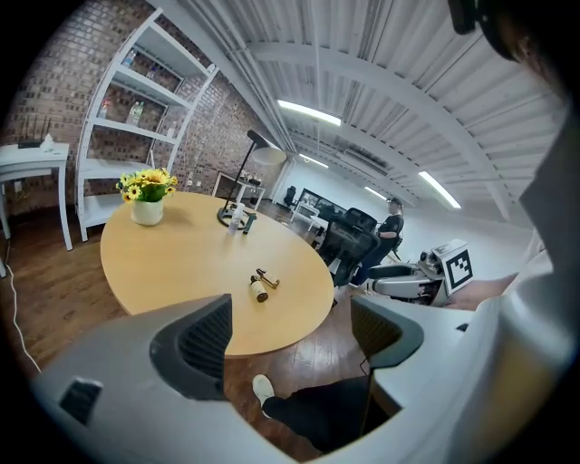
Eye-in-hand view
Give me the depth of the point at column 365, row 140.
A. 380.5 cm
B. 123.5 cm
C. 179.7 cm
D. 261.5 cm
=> D
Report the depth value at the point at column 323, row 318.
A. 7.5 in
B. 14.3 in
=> B
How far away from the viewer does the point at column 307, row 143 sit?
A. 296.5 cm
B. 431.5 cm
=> B
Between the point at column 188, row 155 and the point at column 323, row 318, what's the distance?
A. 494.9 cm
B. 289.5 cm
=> B
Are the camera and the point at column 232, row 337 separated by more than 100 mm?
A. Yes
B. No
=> A
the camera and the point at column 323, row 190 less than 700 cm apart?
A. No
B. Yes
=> B
